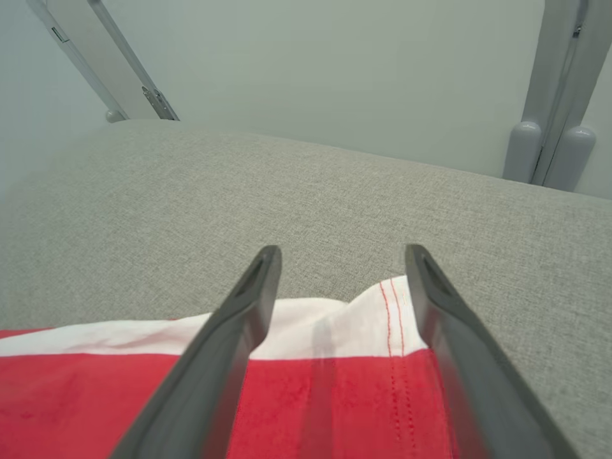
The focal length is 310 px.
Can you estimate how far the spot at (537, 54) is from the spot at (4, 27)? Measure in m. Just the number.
0.997
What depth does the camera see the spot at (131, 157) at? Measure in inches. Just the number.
14.2
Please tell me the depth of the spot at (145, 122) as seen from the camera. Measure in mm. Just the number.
439
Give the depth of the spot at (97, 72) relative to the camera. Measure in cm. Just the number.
83.7
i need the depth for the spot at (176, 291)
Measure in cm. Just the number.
21.0
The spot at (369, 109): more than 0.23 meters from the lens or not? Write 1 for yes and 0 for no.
1
